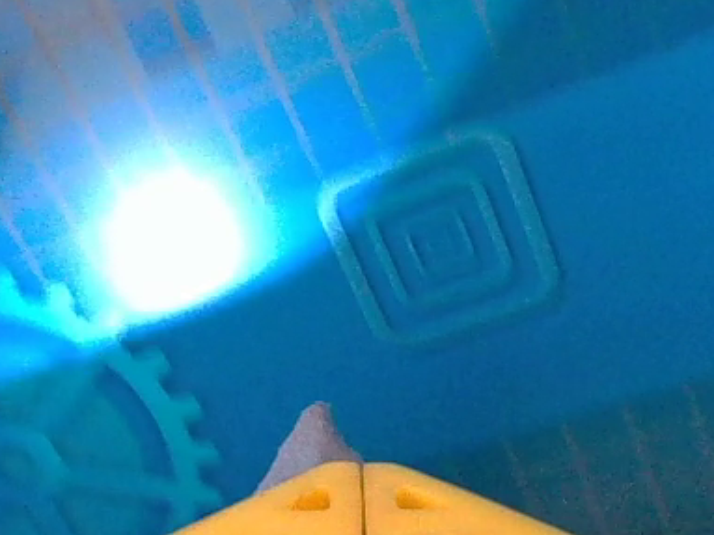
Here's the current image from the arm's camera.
[request] Where along the depth axis is pixel (381,230), counting from the camera? Use centimeters.
[reply] 41.3
[request] Is distance camera to pixel (148,284) smaller than 85 cm?
[reply] Yes.
[request] Could you work out the distance between pixel (148,284) and pixel (664,293)? Use centimeters.
[reply] 30.0
